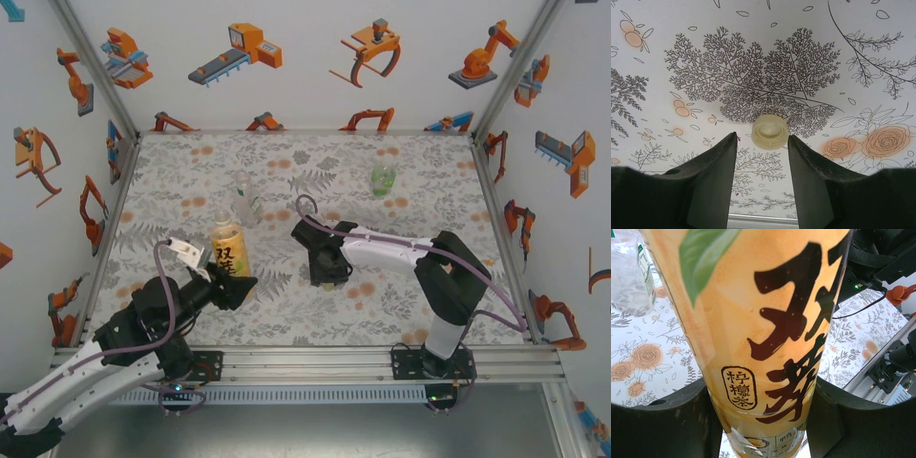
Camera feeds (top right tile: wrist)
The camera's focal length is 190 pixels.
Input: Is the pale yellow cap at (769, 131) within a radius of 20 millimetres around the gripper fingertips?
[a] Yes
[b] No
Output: a
